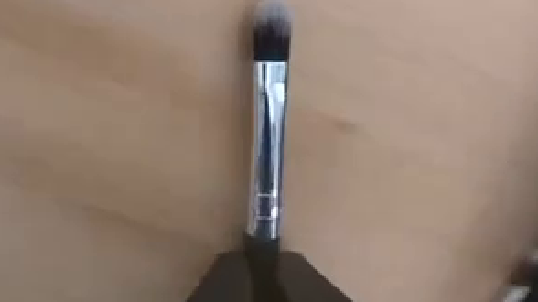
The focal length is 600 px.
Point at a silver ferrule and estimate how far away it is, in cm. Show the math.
Pixel: (269, 72)
Edges: (263, 239), (271, 63)
Size in pixels = sqrt((271 - 263)^2 + (239 - 63)^2) = 176 px
True size: about 2.9 cm
Depth = focal length * true size / size in pixels = 600 * 2.9 / 176 = 9.9 cm
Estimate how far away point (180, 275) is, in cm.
10.2
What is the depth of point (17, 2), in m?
0.08
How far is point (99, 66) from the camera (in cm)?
8.9
